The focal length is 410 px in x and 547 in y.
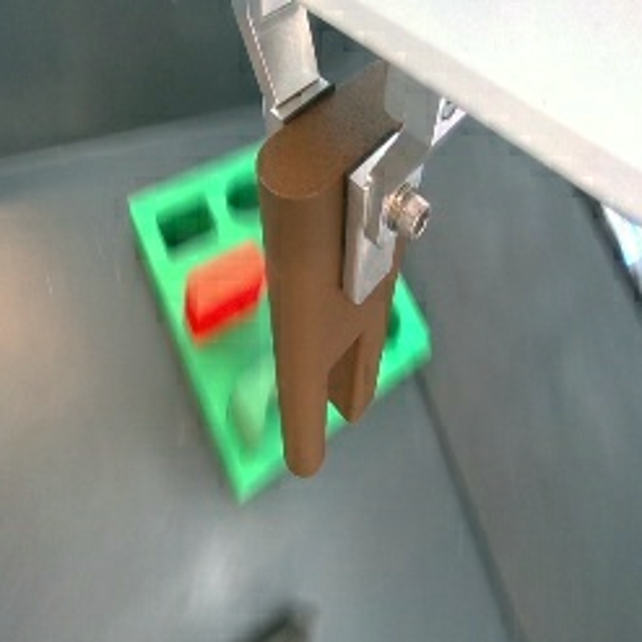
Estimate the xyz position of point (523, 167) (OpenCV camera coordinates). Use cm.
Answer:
(21.4, -12.2, 42.9)

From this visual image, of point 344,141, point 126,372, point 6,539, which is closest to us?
point 344,141

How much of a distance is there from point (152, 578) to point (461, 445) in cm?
32.3

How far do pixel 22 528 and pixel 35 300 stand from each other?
153 mm

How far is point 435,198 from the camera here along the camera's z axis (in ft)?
1.542

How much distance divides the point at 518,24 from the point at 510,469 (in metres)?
0.425

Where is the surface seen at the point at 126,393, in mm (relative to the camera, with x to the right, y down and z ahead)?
(-182, 51, 374)

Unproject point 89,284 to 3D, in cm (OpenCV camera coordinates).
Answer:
(-22.7, -2.7, 39.3)

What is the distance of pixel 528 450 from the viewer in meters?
0.418

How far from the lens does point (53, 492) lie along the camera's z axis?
333mm

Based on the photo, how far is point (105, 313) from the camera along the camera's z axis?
38.9 cm

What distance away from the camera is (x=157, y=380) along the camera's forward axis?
0.386 meters

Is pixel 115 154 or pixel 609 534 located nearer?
pixel 609 534

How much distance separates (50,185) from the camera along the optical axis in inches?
16.10

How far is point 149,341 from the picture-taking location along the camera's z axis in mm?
395

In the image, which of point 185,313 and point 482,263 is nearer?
point 185,313

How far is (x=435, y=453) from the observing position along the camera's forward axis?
456mm

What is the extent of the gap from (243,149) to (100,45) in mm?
167

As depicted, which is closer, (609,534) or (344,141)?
(344,141)

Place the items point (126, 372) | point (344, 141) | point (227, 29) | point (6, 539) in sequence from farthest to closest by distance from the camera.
1. point (227, 29)
2. point (126, 372)
3. point (6, 539)
4. point (344, 141)

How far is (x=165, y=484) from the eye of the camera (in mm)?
362

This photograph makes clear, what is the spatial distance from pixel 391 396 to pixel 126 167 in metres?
0.351

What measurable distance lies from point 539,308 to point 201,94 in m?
0.412
